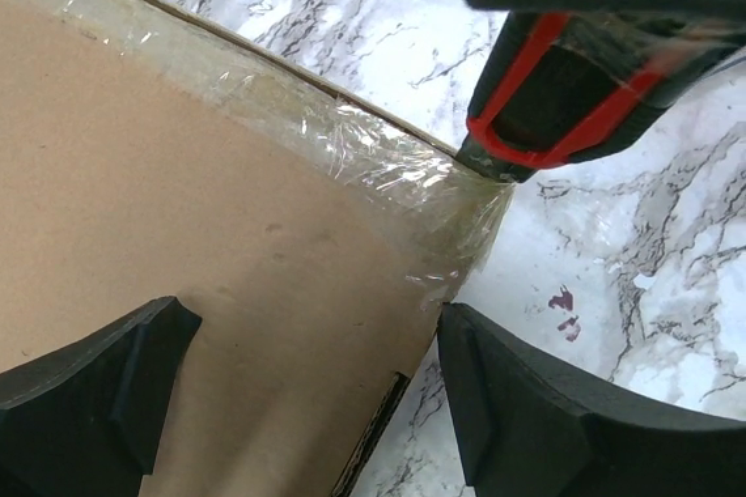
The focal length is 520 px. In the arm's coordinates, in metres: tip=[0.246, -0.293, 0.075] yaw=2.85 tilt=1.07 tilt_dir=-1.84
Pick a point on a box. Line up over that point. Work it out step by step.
Box: pixel (113, 154)
Where the gripper would land: (308, 314)
Error right in the image ~ -0.061 m
Error up in the image ~ 0.050 m
Image right, in the arm's axes = (cos(yaw), sin(yaw)) = (cos(2.85), sin(2.85)) = (-0.958, 0.287)
Image up, in the arm's axes = (-sin(yaw), cos(yaw)) = (-0.287, -0.958)
Move = error right * image right + error up * image up = -0.061 * (-0.958, 0.287) + 0.050 * (-0.287, -0.958) = (0.044, -0.065) m
Goal = tip + move = (0.246, -0.293) + (0.044, -0.065) = (0.290, -0.358) m
Length of the move = sqrt(0.044**2 + (-0.065)**2) = 0.078 m
Lined up before the move (within 0.02 m)? 0.078 >= 0.02, so no
